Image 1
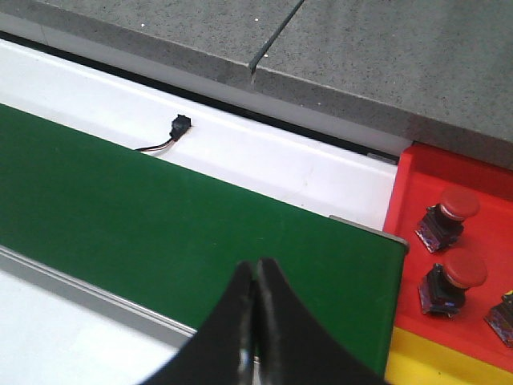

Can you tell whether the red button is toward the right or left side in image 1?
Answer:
right
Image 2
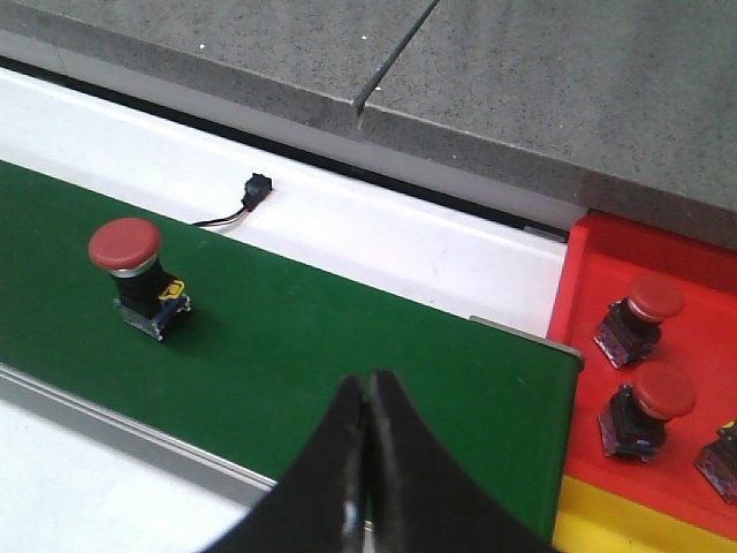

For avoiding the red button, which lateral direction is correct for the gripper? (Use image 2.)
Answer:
right
